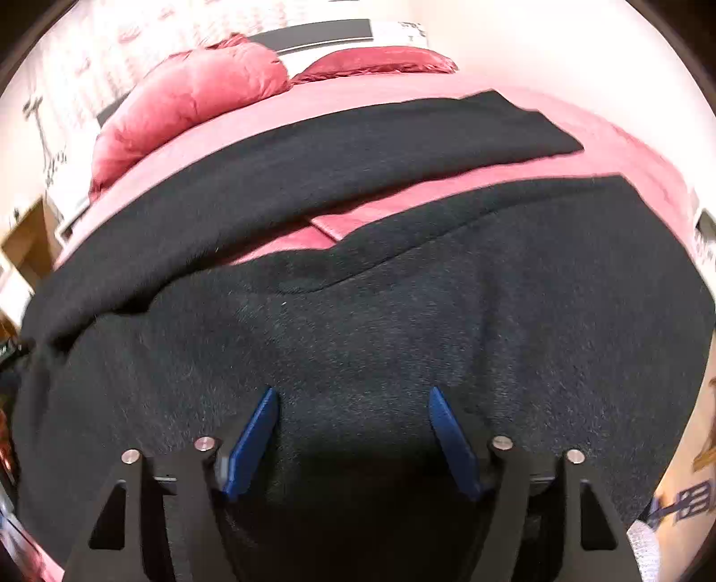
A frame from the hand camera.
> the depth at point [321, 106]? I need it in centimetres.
41.4 centimetres
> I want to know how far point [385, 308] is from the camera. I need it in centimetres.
11.8 centimetres
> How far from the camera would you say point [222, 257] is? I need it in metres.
0.151 metres
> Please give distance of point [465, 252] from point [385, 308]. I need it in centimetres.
5.4 centimetres
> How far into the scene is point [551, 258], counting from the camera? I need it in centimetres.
12.3 centimetres
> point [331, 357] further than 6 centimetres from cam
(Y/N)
Y
